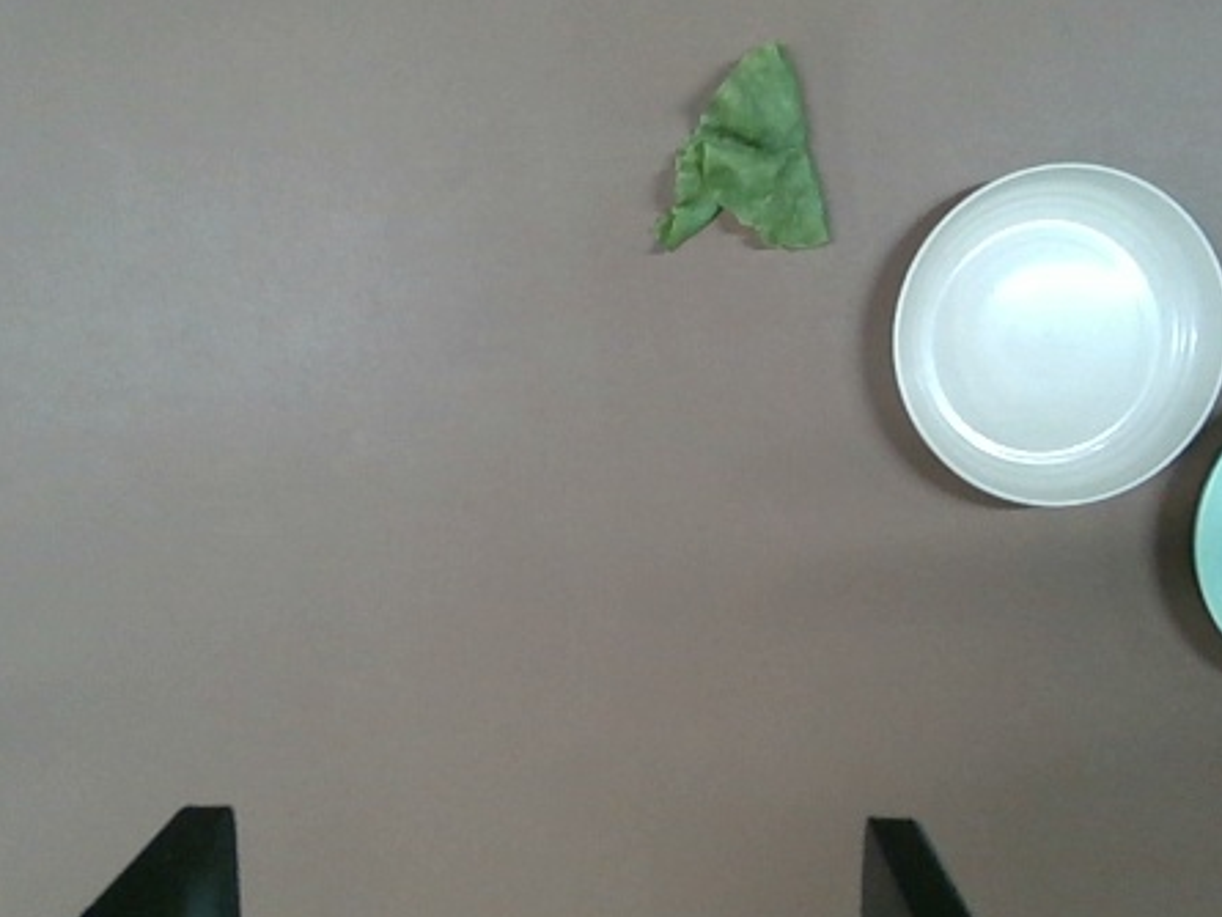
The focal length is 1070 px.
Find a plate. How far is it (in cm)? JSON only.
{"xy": [1064, 311], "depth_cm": 62.7}
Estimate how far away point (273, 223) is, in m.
0.627
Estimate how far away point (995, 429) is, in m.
0.635
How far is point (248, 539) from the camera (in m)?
0.647
